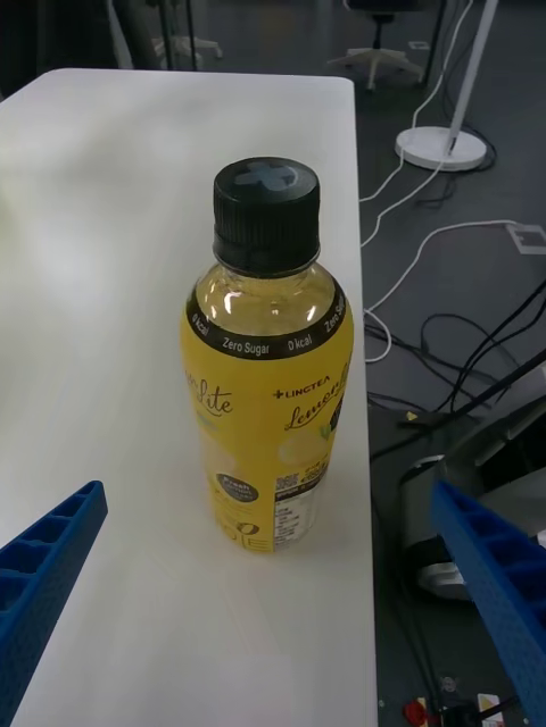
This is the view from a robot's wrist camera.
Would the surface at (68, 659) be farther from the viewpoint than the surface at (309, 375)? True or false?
True
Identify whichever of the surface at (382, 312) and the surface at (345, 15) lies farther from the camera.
The surface at (345, 15)
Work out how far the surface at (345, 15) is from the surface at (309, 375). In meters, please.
5.258 m
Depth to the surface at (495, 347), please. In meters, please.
1.389 m
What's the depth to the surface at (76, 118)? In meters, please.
0.708 m
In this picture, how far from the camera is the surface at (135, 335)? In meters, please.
0.376 m
